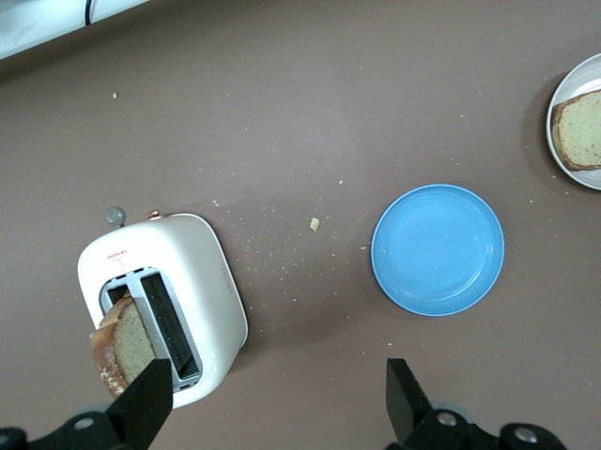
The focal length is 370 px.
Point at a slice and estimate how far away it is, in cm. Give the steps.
Position in the image: (577, 116)
Endpoints: (576, 97), (576, 170)
Apparent size = 170 - 97 = 73 px
Physical size: about 10.3 cm
Distance = focal length * physical size / apparent size = 370 * 10.3 / 73 = 52.2 cm
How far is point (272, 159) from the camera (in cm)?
55.3
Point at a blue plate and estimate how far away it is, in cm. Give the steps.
Position in the image: (437, 243)
Endpoints: (372, 250), (503, 250)
Apparent size = 503 - 372 = 131 px
Physical size: about 19.5 cm
Distance = focal length * physical size / apparent size = 370 * 19.5 / 131 = 55.1 cm
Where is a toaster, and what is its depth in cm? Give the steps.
Position in the image: (165, 258)
Endpoints: (133, 224), (201, 397)
Apparent size = sqrt((201 - 133)^2 + (397 - 224)^2) = 186 px
Physical size: about 21.5 cm
Distance = focal length * physical size / apparent size = 370 * 21.5 / 186 = 42.8 cm
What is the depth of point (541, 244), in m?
0.56
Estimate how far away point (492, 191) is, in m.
0.55
